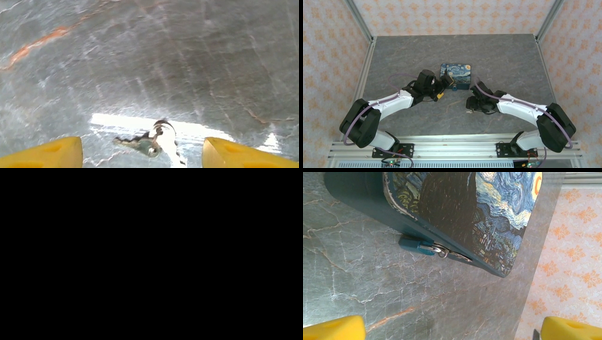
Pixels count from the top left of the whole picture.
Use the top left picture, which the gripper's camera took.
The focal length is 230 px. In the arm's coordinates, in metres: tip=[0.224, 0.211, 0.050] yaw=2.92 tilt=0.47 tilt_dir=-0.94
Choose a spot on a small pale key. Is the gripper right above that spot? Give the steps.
Small pale key: pixel (151, 144)
Spot straight below the gripper: (167, 114)
Gap right in the image ≈ -0.009 m
Gap up in the image ≈ -0.019 m
Image right, in the arm's axes = (cos(yaw), sin(yaw)) = (cos(2.92), sin(2.92)) = (-0.976, 0.220)
Image up, in the arm's axes = (-sin(yaw), cos(yaw)) = (-0.220, -0.976)
Move = gap right × image right + gap up × image up = -0.009 × (-0.976, 0.220) + (-0.019) × (-0.220, -0.976) = (0.013, 0.017) m
New position = tip + move = (0.224, 0.211) + (0.013, 0.017) = (0.237, 0.228) m
Distance to move = √(0.013² + 0.017²) = 0.021 m
Lined up (within 0.02 m)? 0.021 ≥ 0.02, so no
